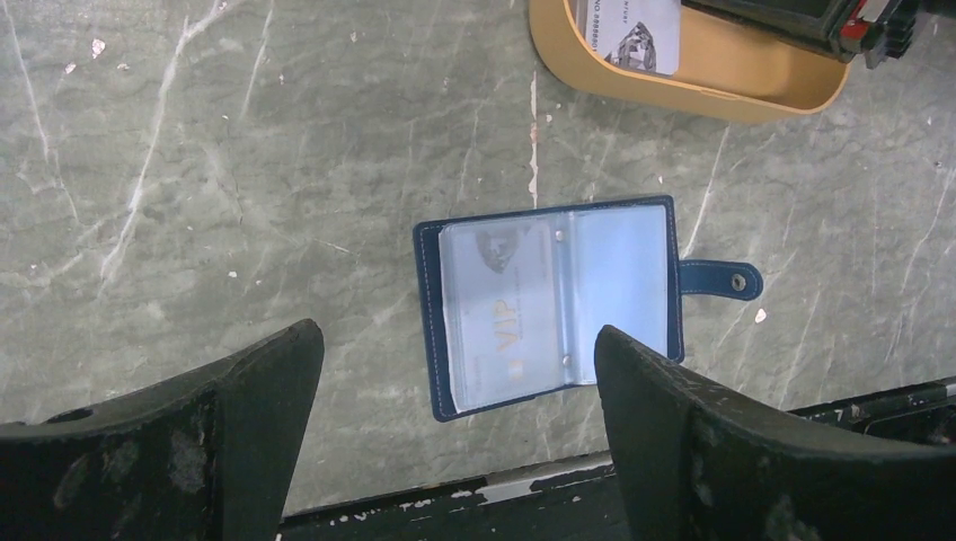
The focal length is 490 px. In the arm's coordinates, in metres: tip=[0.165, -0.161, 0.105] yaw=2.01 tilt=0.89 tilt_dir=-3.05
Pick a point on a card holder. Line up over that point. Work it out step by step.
Card holder: at (542, 275)
Where the gripper would land: (388, 295)
Offset right in the picture ~ 0.079 m
Offset up in the picture ~ 0.009 m
Picture right, in the arm's axes = (cos(yaw), sin(yaw)) = (cos(2.01), sin(2.01)) = (-0.425, 0.905)
Picture up, in the arm's axes = (-sin(yaw), cos(yaw)) = (-0.905, -0.425)
Move = offset right * picture right + offset up * picture up = 0.079 * (-0.425, 0.905) + 0.009 * (-0.905, -0.425) = (-0.042, 0.068) m
Goal = tip + move = (0.165, -0.161) + (-0.042, 0.068) = (0.123, -0.093) m
Distance to move = sqrt((-0.042)**2 + 0.068**2) = 0.080 m
Lined up before moving (within 0.02 m)? 0.080 >= 0.02, so no
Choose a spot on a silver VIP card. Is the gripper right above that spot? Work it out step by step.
Silver VIP card: at (631, 27)
Where the gripper would land: (388, 295)
Offset right in the picture ~ 0.112 m
Offset up in the picture ~ 0.133 m
Picture right, in the arm's axes = (cos(yaw), sin(yaw)) = (cos(2.01), sin(2.01)) = (-0.425, 0.905)
Picture up, in the arm's axes = (-sin(yaw), cos(yaw)) = (-0.905, -0.425)
Move = offset right * picture right + offset up * picture up = 0.112 * (-0.425, 0.905) + 0.133 * (-0.905, -0.425) = (-0.168, 0.045) m
Goal = tip + move = (0.165, -0.161) + (-0.168, 0.045) = (-0.003, -0.116) m
Distance to move = sqrt((-0.168)**2 + 0.045**2) = 0.174 m
Lined up (within 0.02 m)? 0.174 >= 0.02, so no
